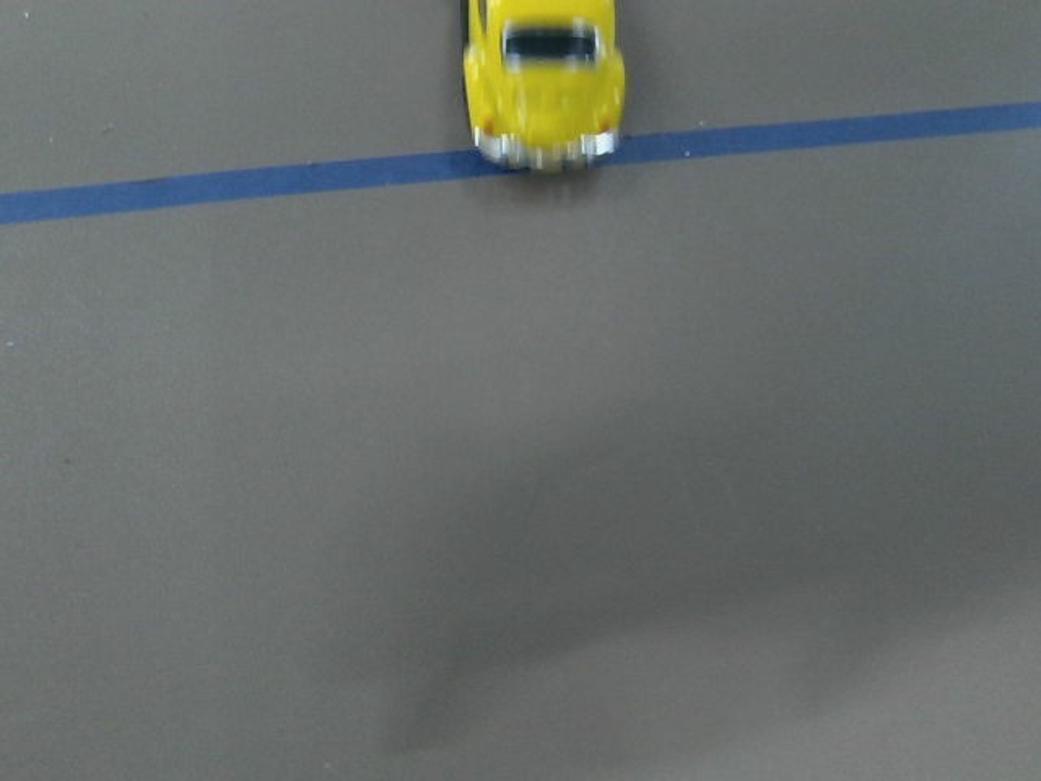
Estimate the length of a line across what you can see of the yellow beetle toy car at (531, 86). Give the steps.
True size ≈ 4.7 cm
Edges: (464, 86), (625, 86)
Apparent size = 625 - 464 = 161 px
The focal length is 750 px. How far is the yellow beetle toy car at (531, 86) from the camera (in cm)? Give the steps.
Distance from the camera = focal length * true size / apparent size = 750 * 4.7 / 161 = 21.9 cm
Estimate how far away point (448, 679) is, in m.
0.180
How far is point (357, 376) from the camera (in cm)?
20.4
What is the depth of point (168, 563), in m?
0.184
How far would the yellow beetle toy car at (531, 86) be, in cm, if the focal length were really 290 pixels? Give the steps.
Distance from the camera = focal length * true size / apparent size = 290 * 4.7 / 161 = 8.5 cm
